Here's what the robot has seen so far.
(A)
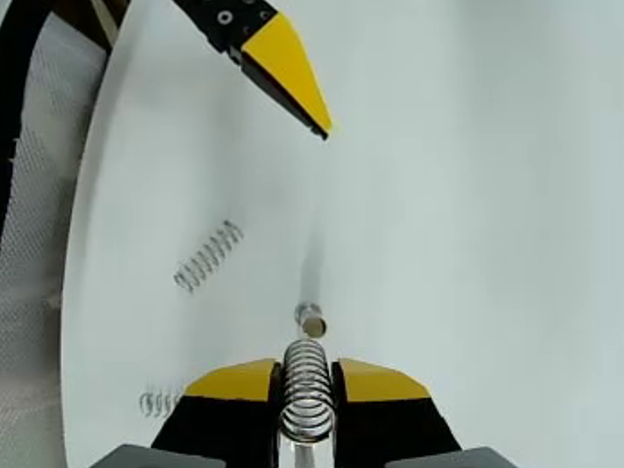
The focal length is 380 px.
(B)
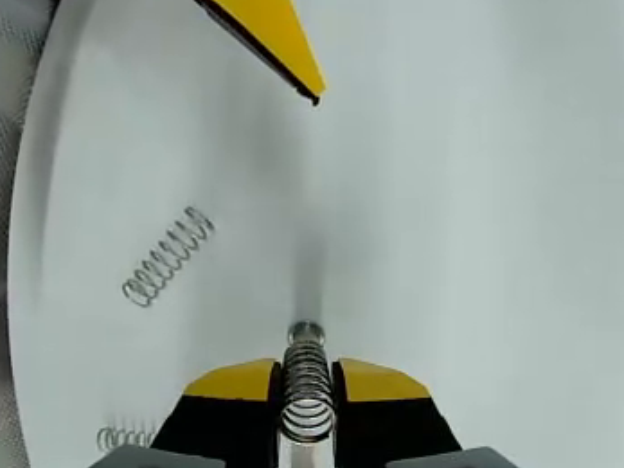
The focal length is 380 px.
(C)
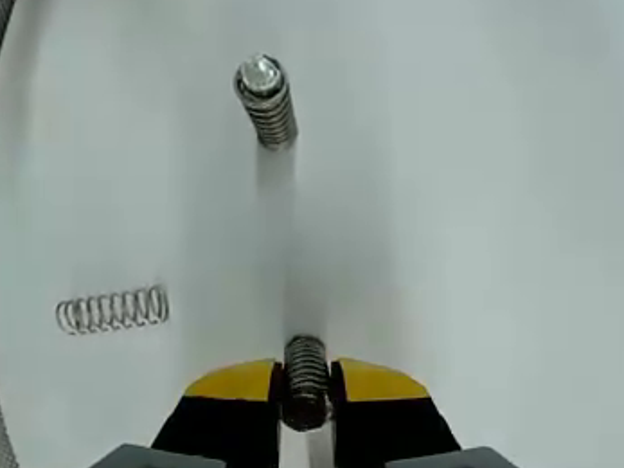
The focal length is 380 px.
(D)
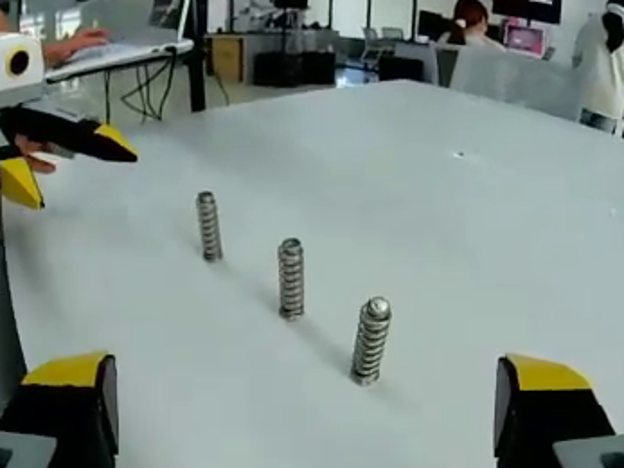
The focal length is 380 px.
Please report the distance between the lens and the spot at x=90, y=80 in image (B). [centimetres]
17.1 cm
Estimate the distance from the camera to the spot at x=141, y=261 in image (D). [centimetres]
30.2 cm
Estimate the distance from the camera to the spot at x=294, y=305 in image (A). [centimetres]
24.1 cm
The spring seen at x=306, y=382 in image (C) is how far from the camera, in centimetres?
11.0 cm
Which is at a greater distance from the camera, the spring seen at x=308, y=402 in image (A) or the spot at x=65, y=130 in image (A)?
the spot at x=65, y=130 in image (A)
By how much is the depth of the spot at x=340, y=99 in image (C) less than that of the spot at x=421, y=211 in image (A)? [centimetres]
9.7 cm
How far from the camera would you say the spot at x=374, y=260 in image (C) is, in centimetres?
15.4 cm
